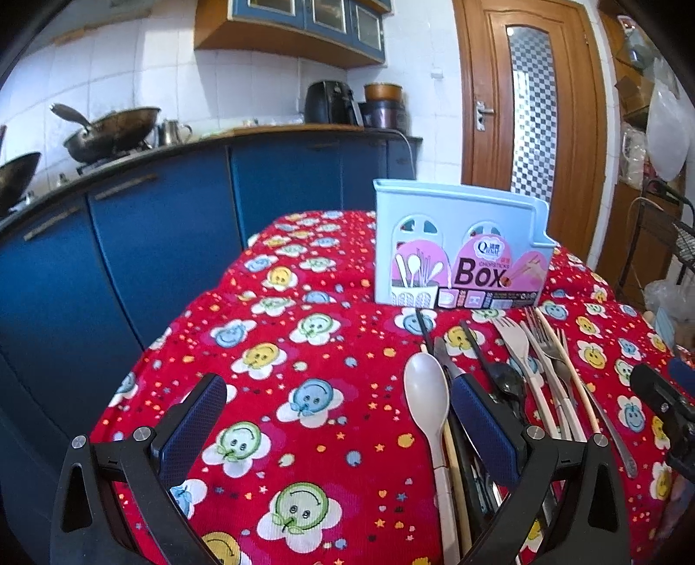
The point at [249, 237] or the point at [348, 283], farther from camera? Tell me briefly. The point at [249, 237], it's more distant.
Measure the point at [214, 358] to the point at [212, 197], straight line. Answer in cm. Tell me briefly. Estimated: 55.1 cm.
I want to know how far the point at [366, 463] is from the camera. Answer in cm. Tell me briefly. 12.3 cm or so.
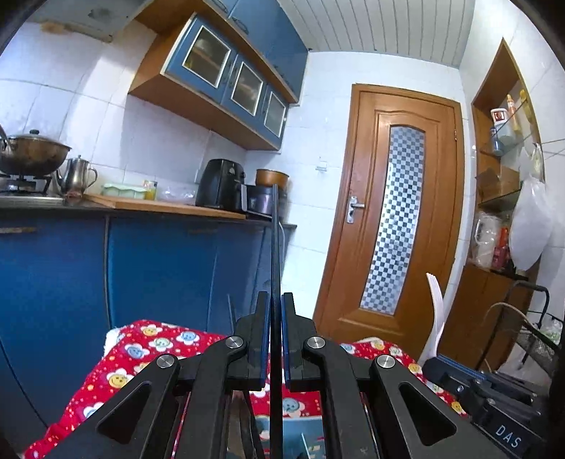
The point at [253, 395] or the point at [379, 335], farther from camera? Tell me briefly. The point at [379, 335], it's more distant.
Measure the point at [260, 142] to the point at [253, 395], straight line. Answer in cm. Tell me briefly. Estimated: 149.5 cm.
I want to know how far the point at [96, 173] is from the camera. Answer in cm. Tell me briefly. 65.2 cm or so.
